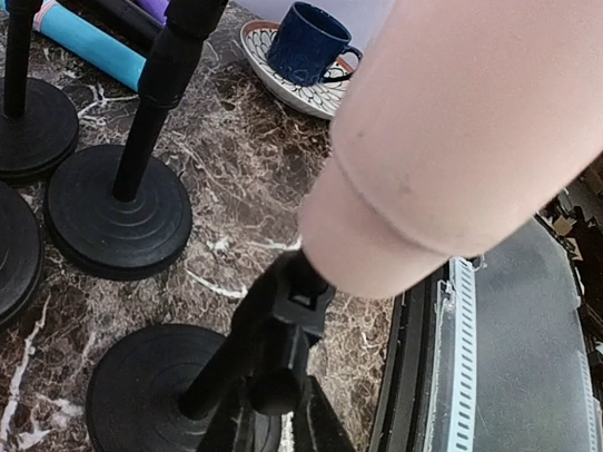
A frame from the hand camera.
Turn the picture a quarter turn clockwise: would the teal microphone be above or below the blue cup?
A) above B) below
A

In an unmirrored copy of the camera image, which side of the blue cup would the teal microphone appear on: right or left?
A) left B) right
A

